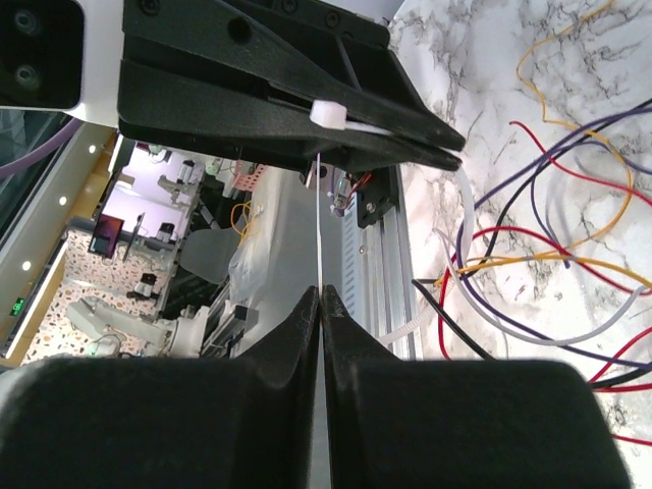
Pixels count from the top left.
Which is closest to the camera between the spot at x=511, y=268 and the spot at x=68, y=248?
The nearer one is the spot at x=511, y=268.
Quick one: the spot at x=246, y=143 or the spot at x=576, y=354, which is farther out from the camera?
That's the spot at x=576, y=354.
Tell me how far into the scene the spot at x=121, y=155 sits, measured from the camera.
About 41.3 inches.
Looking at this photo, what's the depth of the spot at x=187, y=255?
Approximately 89.8 inches.
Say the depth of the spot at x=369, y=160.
Maybe 6.5 inches.
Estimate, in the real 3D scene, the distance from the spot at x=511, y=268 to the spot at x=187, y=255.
Close to 87.0 inches.
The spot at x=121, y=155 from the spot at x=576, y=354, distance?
About 43.9 inches.
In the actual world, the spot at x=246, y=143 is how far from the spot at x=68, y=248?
Around 161.4 inches.
